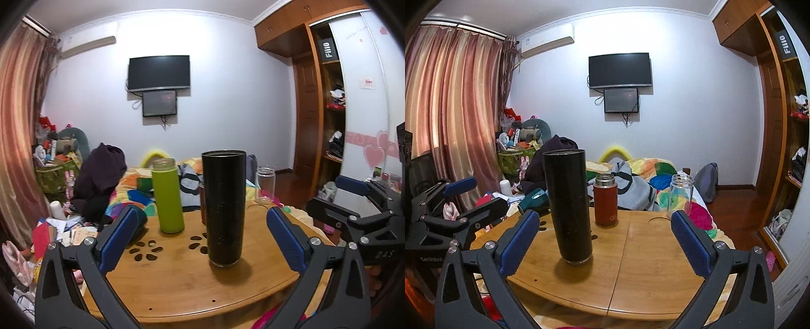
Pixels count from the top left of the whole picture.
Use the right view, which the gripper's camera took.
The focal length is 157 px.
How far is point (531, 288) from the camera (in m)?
0.183
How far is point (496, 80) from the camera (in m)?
1.573
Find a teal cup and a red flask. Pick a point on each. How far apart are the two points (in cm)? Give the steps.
Teal cup: at (534, 200), depth ~ 41.7 cm
Red flask: at (606, 200), depth ~ 37.3 cm
Offset across the image ~ 20.9 cm
Depth offset = 41.7 - 37.3 = 4.4 cm
Total distance = sqrt(offset across the image**2 + depth offset**2) = sqrt(20.9**2 + 4.4**2) = 21.4 cm
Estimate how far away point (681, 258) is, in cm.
25.0
